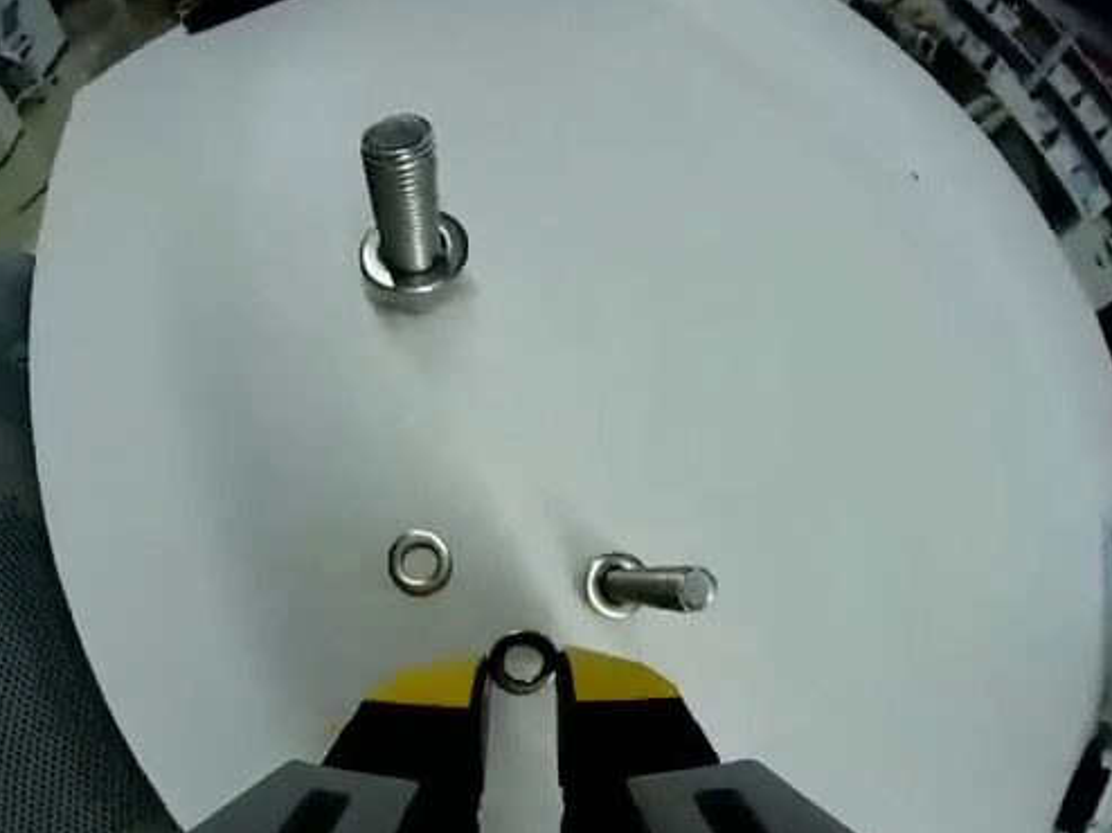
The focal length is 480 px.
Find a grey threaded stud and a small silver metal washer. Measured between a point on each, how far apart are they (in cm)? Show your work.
Grey threaded stud: pixel (415, 244), depth ≈ 13.3 cm
Small silver metal washer: pixel (415, 541), depth ≈ 13.9 cm
Offset in the image plane ≈ 8.9 cm
Depth offset = 13.9 - 13.3 = 0.6 cm
Total distance = √(offset in the image plane² + depth offset²) = √(8.9² + 0.6²) = 8.9 cm
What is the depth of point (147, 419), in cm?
14.1
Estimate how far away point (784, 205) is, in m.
0.192
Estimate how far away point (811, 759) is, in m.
0.126
